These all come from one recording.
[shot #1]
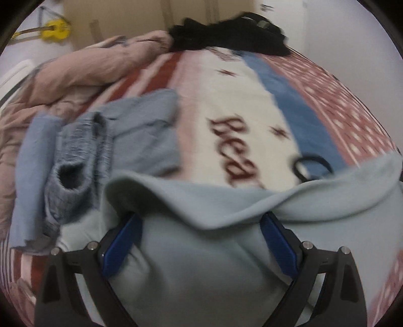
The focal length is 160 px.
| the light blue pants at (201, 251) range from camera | 0.103 metres |
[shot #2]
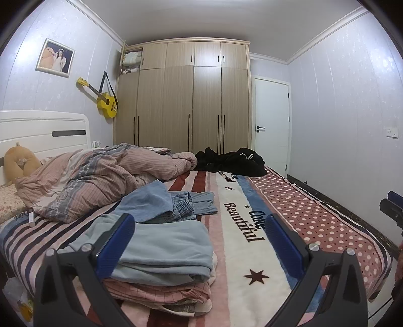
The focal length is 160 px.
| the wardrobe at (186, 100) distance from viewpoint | 2.072 metres |
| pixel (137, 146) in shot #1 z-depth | 0.176 metres |
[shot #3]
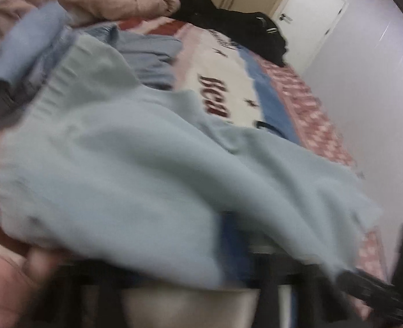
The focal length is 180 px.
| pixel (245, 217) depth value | 0.115 metres |
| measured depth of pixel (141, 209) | 0.094 metres |
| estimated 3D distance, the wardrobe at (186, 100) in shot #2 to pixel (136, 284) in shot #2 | 2.222 metres |
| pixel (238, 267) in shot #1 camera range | 0.096 metres |
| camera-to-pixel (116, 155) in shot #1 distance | 0.178 metres |
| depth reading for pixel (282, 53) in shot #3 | 0.656 metres |
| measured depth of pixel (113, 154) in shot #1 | 0.180 metres |
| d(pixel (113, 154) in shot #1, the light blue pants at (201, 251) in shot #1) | 0.161 metres |
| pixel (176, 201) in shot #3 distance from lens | 0.107 metres |
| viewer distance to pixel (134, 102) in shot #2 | 2.077 metres |
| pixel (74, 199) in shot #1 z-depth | 0.114 metres |
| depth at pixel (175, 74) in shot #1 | 0.359 metres |
